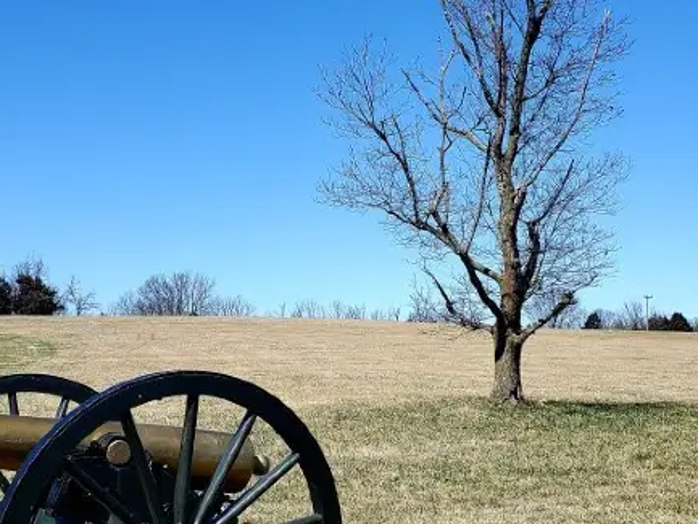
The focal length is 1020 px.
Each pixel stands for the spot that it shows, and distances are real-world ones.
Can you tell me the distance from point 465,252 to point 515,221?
1.30 meters

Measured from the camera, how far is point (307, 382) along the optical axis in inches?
1071

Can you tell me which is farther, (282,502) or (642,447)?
(642,447)

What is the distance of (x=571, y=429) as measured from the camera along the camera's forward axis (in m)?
16.7

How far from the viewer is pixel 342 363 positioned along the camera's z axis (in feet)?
118

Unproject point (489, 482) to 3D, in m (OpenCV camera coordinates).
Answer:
(1.69, 2.67, 12.13)

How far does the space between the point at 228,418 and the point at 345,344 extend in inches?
1123

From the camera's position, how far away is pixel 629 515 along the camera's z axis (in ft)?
33.1

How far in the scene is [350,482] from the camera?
1198 centimetres

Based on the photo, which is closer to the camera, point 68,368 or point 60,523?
point 60,523

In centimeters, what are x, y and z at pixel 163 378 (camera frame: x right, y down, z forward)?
(-73, 46, 406)

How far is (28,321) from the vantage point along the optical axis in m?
61.5

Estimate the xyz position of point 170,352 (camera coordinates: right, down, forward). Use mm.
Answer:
(-6953, 3544, 39847)

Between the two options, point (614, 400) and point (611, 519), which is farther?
point (614, 400)

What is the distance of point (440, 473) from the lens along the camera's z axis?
12.8 meters

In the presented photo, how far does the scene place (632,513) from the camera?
33.3 ft

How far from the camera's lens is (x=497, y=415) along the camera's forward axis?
18082mm

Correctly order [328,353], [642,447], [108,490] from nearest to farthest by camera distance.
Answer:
1. [108,490]
2. [642,447]
3. [328,353]

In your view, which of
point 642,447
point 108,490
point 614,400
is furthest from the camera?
point 614,400

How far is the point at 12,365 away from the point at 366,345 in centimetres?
1861

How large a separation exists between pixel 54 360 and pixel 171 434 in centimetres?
3143

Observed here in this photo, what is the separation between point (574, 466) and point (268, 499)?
4264 millimetres

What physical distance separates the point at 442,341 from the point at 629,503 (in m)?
41.6
